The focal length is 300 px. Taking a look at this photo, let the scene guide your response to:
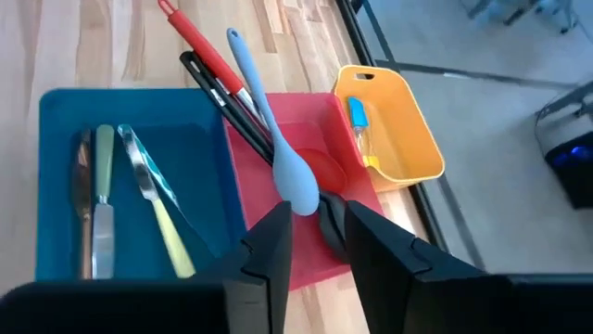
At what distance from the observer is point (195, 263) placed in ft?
1.149

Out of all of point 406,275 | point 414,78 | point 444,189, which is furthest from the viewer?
point 414,78

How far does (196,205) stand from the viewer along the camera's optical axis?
381 millimetres

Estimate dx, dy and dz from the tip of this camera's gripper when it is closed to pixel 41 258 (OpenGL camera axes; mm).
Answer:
(-233, -63, -153)

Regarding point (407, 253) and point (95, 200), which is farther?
point (95, 200)

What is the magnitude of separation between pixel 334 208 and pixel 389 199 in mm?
145

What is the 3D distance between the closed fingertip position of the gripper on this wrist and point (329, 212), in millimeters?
290

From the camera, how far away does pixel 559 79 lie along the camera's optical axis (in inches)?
119.28

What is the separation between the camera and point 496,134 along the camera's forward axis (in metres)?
2.266

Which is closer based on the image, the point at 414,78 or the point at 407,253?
the point at 407,253

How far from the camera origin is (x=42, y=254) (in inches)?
10.44

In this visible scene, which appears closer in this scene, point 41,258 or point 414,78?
point 41,258

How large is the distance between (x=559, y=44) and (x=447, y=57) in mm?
2014

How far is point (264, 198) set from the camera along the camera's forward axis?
42.1 centimetres

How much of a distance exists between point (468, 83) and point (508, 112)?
16.44 inches

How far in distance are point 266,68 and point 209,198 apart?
0.258 m

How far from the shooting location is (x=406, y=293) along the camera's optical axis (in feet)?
0.210

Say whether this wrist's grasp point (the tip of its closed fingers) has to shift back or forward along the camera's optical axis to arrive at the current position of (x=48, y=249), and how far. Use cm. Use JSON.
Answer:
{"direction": "forward", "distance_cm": 17.2}

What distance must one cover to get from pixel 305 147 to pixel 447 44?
2653 mm

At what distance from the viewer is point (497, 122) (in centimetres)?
233.2

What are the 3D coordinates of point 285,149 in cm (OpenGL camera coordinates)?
(-1.2, 1.9, -37.8)

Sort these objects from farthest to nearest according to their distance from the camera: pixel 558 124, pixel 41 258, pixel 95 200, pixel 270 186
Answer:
pixel 558 124 > pixel 270 186 > pixel 95 200 > pixel 41 258

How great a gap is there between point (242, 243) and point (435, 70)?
8.573 ft

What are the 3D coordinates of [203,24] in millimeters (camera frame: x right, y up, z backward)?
(-159, 243, -520)

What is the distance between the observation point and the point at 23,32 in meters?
0.401

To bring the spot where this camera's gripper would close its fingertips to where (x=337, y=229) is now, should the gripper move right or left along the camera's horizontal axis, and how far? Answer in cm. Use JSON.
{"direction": "right", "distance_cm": 4.4}

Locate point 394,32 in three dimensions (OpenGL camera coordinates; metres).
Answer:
(0.773, 1.032, -2.354)
